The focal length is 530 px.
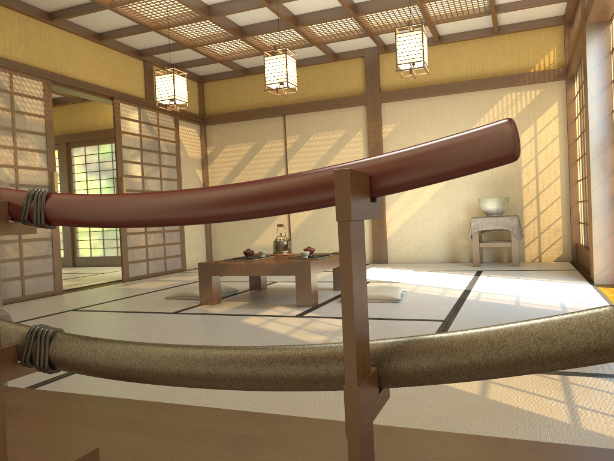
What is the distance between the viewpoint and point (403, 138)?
23.9ft

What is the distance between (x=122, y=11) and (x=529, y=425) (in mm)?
5513

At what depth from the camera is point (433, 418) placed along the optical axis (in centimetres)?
174

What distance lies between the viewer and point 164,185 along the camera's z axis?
24.1 feet

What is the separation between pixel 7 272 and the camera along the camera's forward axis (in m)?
5.06

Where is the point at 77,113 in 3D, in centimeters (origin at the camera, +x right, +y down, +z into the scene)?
(-407, -207, 941)

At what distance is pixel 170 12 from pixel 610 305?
5.90 metres

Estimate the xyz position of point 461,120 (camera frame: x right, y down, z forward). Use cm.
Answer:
(204, -144, 699)

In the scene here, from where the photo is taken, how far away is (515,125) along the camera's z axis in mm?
675

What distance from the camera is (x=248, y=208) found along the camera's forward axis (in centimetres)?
80

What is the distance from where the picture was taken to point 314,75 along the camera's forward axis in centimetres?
773

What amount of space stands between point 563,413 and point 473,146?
1.41 meters

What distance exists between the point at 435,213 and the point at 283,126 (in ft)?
8.50

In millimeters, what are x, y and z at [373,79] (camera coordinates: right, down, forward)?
(914, -2081, 7336)

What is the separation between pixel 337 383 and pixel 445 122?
677 cm

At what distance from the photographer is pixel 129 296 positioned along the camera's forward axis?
5.13 meters

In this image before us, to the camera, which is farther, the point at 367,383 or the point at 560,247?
the point at 560,247

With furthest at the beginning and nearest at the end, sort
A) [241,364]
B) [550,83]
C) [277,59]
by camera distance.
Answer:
[550,83], [277,59], [241,364]

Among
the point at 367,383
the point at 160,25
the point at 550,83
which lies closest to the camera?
the point at 367,383

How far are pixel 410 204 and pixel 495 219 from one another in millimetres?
1324

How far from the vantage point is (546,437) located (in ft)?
5.13

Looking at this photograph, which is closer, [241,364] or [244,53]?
[241,364]

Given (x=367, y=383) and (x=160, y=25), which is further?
(x=160, y=25)
